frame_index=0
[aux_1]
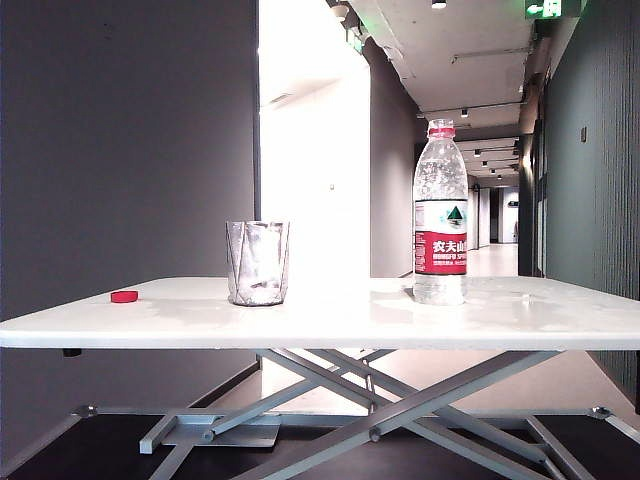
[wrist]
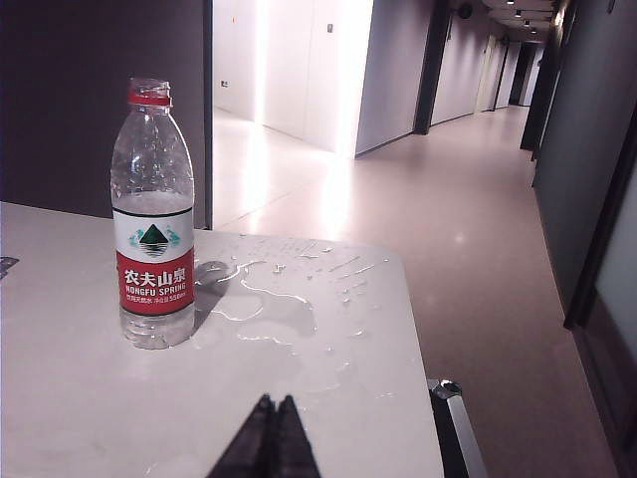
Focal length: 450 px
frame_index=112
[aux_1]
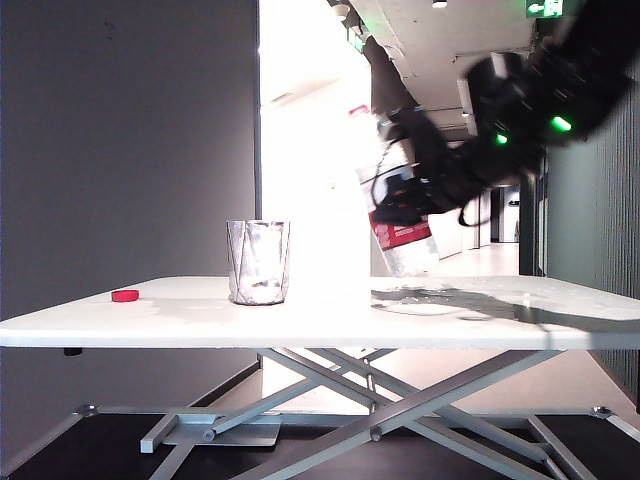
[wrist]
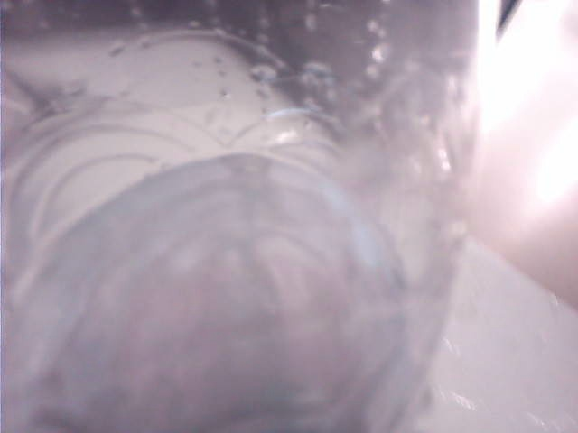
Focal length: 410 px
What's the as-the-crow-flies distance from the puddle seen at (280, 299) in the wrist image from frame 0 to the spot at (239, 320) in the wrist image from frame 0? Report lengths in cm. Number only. 6.4
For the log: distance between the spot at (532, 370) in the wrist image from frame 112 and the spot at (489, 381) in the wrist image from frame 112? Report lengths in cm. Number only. 3.9
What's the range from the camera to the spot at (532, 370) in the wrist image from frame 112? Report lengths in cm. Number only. 27.9
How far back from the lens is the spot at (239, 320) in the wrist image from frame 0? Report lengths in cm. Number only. 47.3
